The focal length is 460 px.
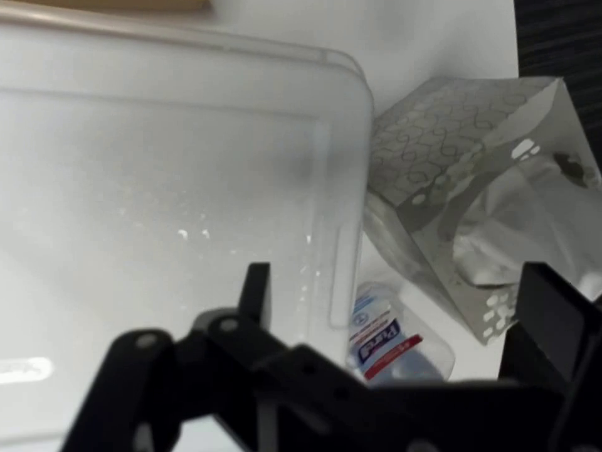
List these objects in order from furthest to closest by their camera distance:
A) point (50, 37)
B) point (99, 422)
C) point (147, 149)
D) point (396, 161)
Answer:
point (396, 161), point (147, 149), point (50, 37), point (99, 422)

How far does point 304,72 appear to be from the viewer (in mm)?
206

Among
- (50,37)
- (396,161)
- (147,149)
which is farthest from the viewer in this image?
(396,161)

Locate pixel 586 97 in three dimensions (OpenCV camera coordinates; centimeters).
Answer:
(82.9, -37.3, 132.9)

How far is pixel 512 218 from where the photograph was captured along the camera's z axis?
231 millimetres

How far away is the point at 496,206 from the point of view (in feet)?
0.780

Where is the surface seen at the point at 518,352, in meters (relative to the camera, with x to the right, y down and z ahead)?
(0.681, 0.395, 1.427)

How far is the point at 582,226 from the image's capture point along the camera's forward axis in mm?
211

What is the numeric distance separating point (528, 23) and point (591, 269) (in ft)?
4.082

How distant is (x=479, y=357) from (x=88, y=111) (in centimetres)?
42.0

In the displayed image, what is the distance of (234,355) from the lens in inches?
4.08

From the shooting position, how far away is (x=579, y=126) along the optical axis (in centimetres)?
23.9

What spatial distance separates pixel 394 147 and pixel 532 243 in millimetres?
96

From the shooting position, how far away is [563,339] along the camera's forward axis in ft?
0.429

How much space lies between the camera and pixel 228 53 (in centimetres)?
19.6

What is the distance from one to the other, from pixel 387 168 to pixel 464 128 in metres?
0.046

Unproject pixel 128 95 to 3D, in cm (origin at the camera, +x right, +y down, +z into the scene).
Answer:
(-7.0, -5.3, 18.9)

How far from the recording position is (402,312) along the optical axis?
1.153ft

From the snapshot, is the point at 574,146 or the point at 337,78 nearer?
the point at 337,78

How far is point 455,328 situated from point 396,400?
37.8 cm

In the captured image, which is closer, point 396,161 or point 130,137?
point 130,137

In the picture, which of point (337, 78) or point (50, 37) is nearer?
point (50, 37)

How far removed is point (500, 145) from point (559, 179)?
36 mm
